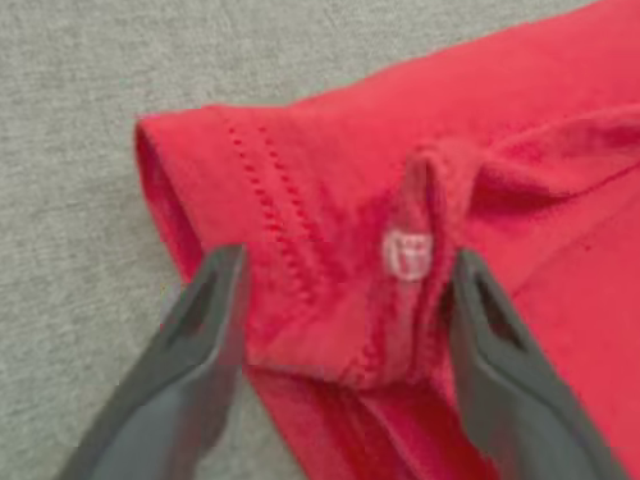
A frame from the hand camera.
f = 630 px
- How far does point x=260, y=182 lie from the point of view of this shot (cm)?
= 11.7
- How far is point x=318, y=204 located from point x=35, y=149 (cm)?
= 5.8
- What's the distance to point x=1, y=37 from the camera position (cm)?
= 13.4
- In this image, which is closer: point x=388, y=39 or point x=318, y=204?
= point x=318, y=204
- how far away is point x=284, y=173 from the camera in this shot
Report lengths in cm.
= 11.8
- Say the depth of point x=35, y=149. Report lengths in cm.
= 12.4
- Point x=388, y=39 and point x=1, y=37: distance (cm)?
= 9.5
